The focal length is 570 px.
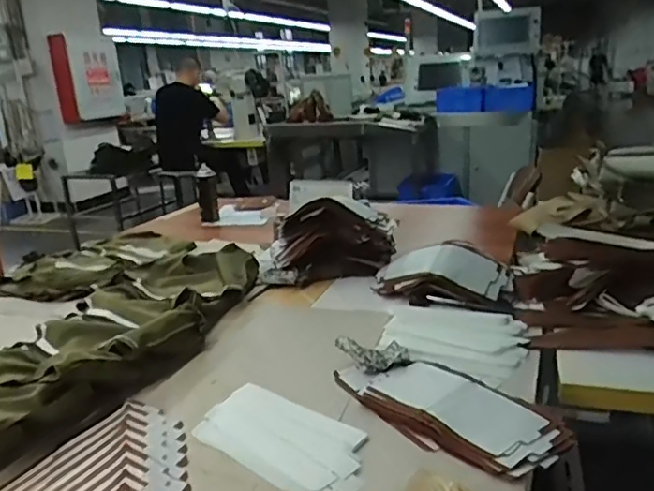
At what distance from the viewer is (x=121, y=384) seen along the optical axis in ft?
3.015

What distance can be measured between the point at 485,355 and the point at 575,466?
2.690ft

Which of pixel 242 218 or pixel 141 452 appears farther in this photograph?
pixel 242 218

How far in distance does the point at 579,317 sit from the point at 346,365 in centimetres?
42.6

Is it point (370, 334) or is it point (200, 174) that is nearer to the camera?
point (370, 334)

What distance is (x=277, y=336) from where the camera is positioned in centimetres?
109.8

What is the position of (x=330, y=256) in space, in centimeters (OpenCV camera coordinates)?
(0.8, 2.6, 140.6)

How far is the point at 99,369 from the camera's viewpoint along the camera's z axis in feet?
2.897

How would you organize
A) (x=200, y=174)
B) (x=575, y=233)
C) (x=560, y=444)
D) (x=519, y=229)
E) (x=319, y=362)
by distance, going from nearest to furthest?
1. (x=560, y=444)
2. (x=319, y=362)
3. (x=575, y=233)
4. (x=519, y=229)
5. (x=200, y=174)

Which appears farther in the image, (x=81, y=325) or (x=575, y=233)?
(x=575, y=233)

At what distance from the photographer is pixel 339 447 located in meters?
0.730

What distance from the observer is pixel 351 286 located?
4.287 ft

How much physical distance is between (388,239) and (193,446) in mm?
772

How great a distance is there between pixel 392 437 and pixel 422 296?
17.94 inches

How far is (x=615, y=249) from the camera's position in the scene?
1.166 m

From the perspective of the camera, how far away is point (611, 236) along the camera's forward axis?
1183 millimetres

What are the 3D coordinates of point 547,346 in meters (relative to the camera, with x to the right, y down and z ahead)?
(0.363, 0.166, 0.941)

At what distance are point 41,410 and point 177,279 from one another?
661mm

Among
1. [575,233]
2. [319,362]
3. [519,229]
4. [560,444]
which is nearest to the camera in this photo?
[560,444]

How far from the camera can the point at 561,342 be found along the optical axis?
0.942 m

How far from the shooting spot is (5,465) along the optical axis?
0.720 metres

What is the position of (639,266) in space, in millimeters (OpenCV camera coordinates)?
(582, 39, 1066)

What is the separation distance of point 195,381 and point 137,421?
12.9 centimetres
